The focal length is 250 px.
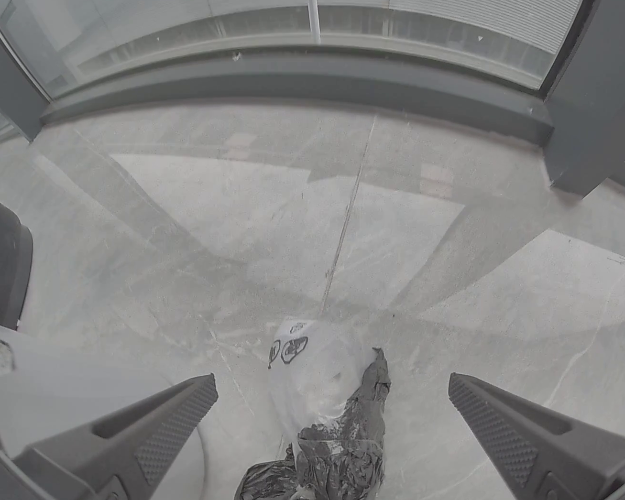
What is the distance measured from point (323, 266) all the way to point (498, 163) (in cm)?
26.7

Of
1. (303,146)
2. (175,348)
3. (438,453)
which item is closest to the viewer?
(438,453)

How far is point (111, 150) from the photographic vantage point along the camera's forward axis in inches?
15.08

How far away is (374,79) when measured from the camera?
0.293 metres

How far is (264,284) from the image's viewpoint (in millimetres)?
241

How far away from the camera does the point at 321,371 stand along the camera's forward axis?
0.448ft

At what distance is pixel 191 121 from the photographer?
0.371 meters

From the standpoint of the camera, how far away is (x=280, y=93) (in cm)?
35.7

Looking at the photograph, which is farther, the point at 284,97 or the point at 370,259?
the point at 284,97

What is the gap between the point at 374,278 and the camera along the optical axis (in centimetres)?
23.0

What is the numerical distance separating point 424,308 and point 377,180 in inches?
5.87

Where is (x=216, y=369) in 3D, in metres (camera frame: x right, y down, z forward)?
(-0.092, 0.112, 0.215)

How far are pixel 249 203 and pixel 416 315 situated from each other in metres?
0.214

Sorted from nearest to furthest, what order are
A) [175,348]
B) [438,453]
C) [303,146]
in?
[438,453], [175,348], [303,146]

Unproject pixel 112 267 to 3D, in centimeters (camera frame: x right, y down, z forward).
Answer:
(-26.0, 2.2, 27.4)

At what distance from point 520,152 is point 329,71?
29.5cm

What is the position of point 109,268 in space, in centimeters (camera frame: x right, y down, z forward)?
(-26.7, 2.3, 27.5)

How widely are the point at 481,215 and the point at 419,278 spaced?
0.110 meters

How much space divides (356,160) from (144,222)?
0.284 metres

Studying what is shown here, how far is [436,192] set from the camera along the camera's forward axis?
259mm

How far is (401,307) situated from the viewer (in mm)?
216

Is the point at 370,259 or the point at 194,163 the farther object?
the point at 194,163

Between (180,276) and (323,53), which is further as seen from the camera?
(323,53)
